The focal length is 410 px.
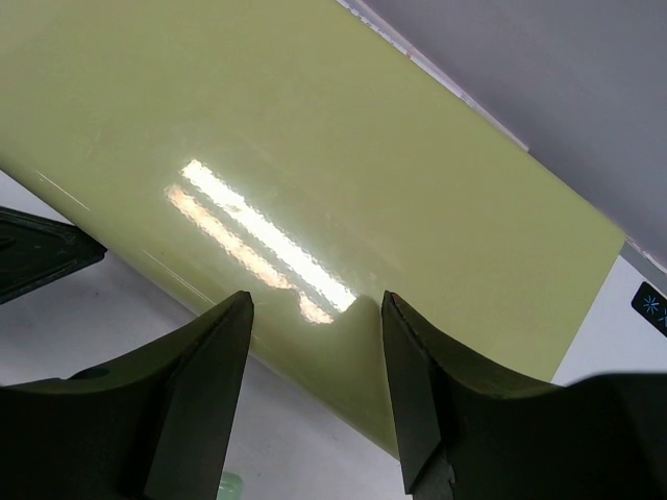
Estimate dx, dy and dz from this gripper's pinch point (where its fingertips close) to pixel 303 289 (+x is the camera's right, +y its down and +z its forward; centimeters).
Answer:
(-0.5, -0.4, 0.8)

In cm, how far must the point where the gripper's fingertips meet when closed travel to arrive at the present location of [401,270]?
3.9

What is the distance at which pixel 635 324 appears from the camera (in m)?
0.417

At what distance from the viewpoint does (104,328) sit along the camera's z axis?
0.331m

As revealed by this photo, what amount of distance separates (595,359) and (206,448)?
427 millimetres

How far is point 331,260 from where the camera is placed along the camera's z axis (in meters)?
0.161

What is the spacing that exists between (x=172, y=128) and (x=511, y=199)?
144mm

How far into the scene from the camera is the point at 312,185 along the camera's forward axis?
16.3 centimetres

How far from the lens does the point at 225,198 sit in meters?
0.156

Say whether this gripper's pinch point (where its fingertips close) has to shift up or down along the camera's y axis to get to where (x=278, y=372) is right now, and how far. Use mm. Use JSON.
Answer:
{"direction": "down", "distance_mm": 28}

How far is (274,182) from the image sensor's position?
0.161 m

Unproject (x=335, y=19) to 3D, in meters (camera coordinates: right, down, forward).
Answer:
(0.001, -0.103, 0.176)

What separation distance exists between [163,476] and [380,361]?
0.098m

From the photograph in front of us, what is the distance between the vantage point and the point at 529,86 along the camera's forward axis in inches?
14.92

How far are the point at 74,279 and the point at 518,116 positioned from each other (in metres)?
0.440

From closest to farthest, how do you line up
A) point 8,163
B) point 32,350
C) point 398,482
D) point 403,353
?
point 403,353, point 8,163, point 32,350, point 398,482

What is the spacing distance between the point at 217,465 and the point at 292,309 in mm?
61

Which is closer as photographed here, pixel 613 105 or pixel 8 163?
pixel 8 163

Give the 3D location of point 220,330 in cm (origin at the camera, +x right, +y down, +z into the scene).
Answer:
(-3.0, 2.0, 10.8)

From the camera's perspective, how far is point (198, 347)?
0.304ft

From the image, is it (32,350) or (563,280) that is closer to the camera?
(563,280)

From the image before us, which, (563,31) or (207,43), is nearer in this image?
(207,43)

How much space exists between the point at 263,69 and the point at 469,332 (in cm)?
13.7

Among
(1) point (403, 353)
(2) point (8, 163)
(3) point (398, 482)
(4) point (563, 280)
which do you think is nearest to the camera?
(1) point (403, 353)

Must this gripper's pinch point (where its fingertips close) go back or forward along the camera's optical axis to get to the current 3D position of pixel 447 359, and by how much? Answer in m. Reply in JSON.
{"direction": "back", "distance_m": 0.064}

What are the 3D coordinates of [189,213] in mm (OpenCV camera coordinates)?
(-54, -16, 153)

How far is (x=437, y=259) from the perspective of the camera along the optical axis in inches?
6.62
